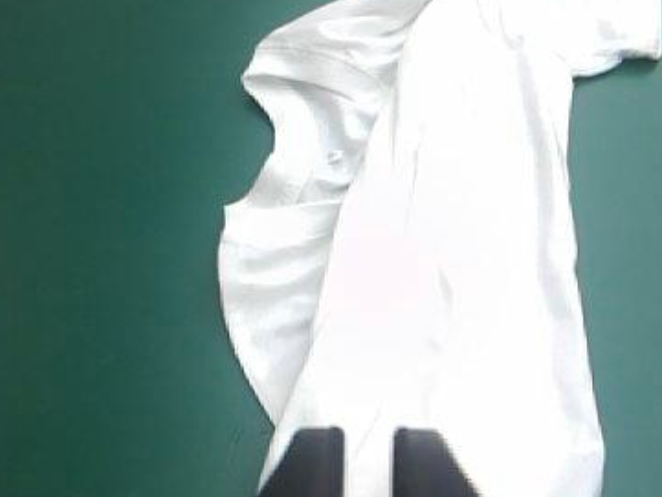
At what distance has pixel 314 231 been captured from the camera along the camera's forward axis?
519mm

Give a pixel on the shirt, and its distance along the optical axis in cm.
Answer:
(470, 224), 50.8 cm

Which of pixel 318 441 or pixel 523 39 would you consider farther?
pixel 523 39

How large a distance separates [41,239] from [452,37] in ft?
0.93

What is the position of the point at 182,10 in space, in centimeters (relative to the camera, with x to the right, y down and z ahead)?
(-10.1, -16.2, 62.2)

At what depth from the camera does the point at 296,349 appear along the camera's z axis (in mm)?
479

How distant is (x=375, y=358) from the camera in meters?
0.47

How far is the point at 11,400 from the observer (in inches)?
18.74

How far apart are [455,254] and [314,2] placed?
0.22 m

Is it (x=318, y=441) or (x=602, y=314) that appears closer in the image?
(x=318, y=441)

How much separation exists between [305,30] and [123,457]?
0.28 meters

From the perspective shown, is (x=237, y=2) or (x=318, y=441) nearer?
(x=318, y=441)

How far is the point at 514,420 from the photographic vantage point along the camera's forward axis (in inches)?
17.79

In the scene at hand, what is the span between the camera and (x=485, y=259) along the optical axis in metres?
0.50

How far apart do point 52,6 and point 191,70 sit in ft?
0.39

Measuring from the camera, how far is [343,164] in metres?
0.54

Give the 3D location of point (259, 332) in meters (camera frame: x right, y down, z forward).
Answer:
(-0.038, 0.045, 0.486)

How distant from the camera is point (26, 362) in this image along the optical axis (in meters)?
0.49
